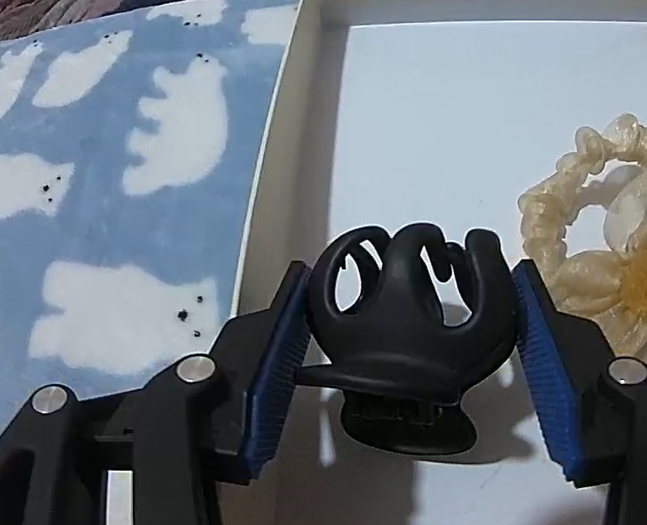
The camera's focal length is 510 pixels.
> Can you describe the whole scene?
Two black gripper jaws with blue ridged pads are closed around a black claw clip above a white, shallow-sided box. To the right is a cream-coloured, ruffled, ring-like item, partly out of view. On the left lies a blue surface patterned with white bear-like animals.
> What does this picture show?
A gripper with blue-padded jaws holds a black claw hair clip over a white box or tray, beside a blue cloth with white bear shapes.
> Depth-wise, which is further back, pixel [562, 32] or the shallow white tray at [279, 119]?
Pixel [562, 32], it's more distant.
> Could you estimate how far pixel [81, 410] is from the camera? (in centimetres) A rough figure will do.
Maybe 8 cm.
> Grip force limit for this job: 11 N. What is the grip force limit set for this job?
11 N
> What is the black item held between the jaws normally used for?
Holding hair in place
> Find the distance between pixel [337, 513] and the camera. (in centimetres) A rough figure will do.
Its depth is about 12 cm.
> is pixel [487, 344] further away than 6.9 cm from cam
(yes/no)
Yes
